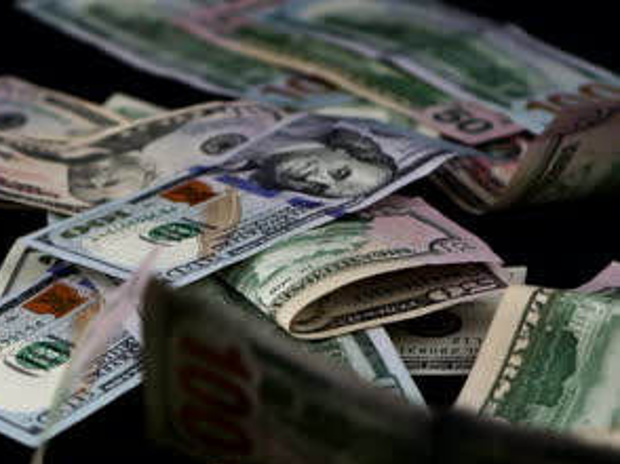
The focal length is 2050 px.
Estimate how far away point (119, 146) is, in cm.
63.4
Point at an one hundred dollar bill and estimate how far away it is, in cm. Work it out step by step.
Pixel: (249, 199)
Endpoints: (34, 245), (460, 148)
Apparent span = sqrt((460 - 34)^2 + (245 - 148)^2) = 437 px
True span ≈ 12.5 cm
Depth = focal length * true span / apparent span = 2050 * 12.5 / 437 = 58.6 cm
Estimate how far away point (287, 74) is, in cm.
70.2
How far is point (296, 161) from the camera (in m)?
0.606
